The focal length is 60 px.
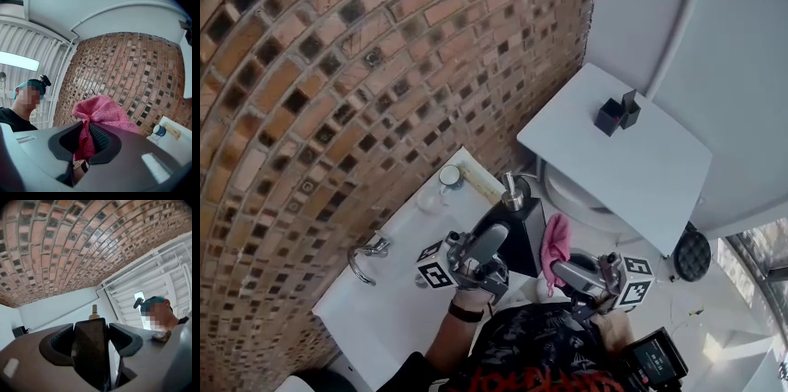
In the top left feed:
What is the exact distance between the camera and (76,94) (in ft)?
2.834

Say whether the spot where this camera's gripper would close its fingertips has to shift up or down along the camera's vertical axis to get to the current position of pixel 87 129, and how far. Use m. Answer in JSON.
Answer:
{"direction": "down", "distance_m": 0.019}

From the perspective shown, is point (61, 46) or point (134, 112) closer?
point (134, 112)

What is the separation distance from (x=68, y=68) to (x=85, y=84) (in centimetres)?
70.1

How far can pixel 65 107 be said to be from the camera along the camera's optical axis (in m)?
0.992

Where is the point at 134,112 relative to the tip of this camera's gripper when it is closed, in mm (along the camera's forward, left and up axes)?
(361, -368, -97)

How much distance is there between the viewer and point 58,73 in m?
1.013

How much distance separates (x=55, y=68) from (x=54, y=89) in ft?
2.066

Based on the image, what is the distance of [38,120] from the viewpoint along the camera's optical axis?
112.5 centimetres

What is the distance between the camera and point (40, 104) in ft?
3.353

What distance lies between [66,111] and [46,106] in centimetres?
94.5

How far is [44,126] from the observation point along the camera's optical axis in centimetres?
154.3

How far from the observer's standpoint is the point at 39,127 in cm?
136.7

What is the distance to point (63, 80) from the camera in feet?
3.718

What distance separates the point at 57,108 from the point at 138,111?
1.499m

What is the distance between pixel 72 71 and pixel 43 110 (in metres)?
1.360

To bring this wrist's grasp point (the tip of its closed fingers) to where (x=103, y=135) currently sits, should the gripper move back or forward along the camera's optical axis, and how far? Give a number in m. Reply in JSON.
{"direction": "back", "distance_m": 0.035}

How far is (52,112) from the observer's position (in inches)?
50.60

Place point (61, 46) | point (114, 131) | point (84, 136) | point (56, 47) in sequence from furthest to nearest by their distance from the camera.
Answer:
point (61, 46) → point (56, 47) → point (84, 136) → point (114, 131)

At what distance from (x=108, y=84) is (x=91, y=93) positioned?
0.239 m

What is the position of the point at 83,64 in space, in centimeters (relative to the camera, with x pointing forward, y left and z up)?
(83.9, 20.2, 53.2)

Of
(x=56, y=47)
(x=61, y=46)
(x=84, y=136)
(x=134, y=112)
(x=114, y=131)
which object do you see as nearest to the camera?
(x=114, y=131)

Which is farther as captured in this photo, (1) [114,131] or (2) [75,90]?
(2) [75,90]

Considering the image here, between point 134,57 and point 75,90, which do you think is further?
point 75,90

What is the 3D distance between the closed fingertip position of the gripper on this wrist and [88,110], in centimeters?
2.8

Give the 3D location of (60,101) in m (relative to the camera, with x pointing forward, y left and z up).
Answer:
(1.123, 0.794, -0.130)

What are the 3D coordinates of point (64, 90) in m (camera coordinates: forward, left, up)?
(1.080, 0.678, 0.114)
